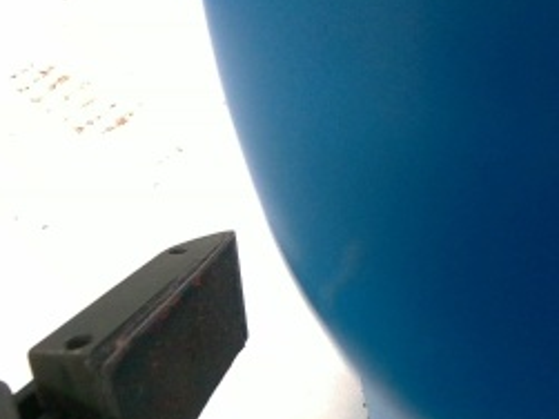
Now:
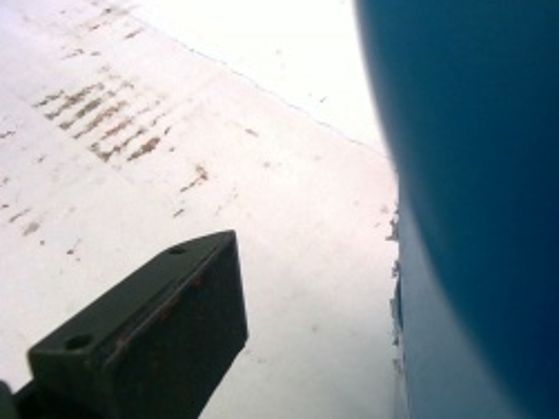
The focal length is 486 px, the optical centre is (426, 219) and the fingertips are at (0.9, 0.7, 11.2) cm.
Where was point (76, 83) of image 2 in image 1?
[47, 56]
